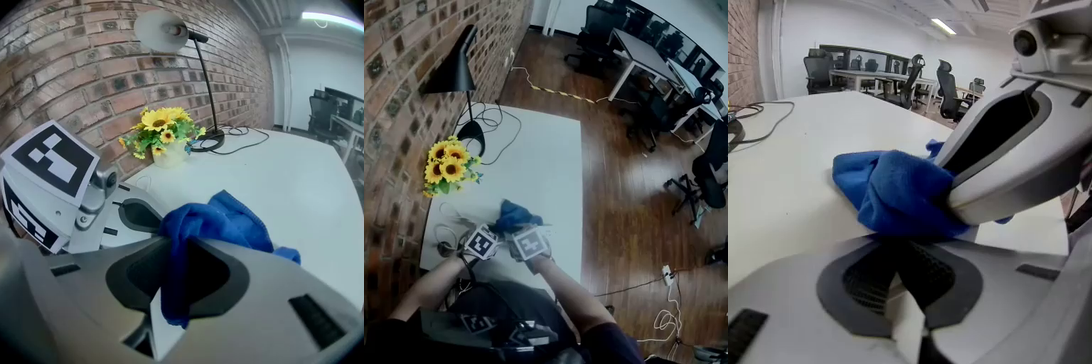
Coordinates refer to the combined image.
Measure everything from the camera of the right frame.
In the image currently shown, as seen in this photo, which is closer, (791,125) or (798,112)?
(791,125)

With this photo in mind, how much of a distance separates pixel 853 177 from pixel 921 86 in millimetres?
4021

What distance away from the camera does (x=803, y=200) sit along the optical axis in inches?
4.58

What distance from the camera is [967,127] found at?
0.090 m

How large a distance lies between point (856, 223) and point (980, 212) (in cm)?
10.0

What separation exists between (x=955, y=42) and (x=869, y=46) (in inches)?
117.06

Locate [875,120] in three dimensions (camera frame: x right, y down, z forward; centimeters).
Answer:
(-7.9, -14.5, 29.7)

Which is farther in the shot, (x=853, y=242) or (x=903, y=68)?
(x=903, y=68)

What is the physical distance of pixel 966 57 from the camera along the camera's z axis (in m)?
3.297

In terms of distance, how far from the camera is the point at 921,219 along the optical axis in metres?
0.073

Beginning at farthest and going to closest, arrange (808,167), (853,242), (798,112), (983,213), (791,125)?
(798,112)
(791,125)
(808,167)
(853,242)
(983,213)

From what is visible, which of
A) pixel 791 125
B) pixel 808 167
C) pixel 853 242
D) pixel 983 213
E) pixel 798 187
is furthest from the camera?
pixel 791 125

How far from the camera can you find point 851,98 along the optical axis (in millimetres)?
417

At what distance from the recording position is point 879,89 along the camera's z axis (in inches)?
114.62

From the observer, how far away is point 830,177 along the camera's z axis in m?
0.147

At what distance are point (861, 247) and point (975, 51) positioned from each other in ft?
18.094

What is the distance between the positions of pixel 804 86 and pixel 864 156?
145.64 inches

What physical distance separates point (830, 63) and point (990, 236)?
3244 mm

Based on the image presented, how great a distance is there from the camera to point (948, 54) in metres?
3.486

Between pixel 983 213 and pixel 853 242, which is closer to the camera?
pixel 983 213

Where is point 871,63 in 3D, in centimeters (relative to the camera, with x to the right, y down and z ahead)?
(-102.5, -329.8, 291.6)

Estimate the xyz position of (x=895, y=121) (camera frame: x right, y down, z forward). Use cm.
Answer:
(-3.5, -14.9, 31.5)

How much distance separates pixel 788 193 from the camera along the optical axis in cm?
11.5
